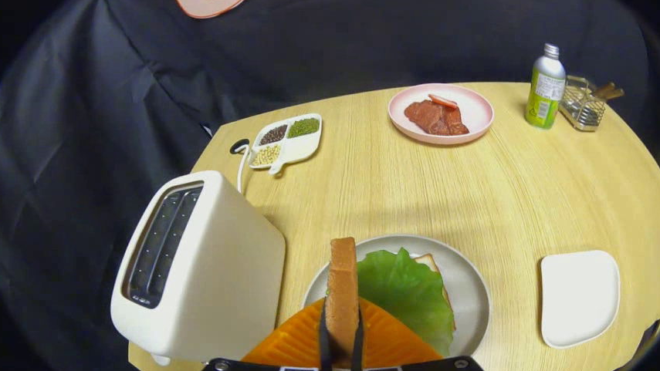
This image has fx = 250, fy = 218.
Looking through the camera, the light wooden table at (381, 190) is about 36.5 cm away.
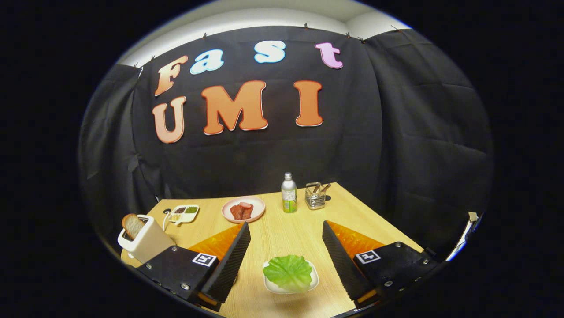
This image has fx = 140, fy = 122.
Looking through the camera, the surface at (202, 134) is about 70.8 cm away.
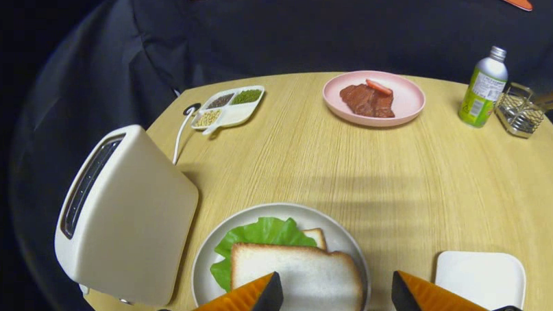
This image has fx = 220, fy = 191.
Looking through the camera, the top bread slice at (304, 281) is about 16.9 cm away.
